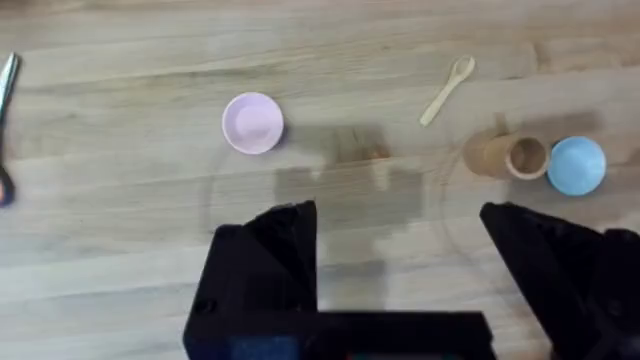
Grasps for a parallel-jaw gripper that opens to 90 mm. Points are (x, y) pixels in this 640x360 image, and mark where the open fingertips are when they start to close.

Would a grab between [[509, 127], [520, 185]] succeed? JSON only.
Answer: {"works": true}

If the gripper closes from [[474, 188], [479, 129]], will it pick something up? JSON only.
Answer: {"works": false, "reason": "misses"}

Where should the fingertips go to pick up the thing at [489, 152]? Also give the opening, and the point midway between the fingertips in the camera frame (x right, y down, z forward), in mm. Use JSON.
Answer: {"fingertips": [[513, 127], [514, 186]], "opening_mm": 75, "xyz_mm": [251, -34, 465]}

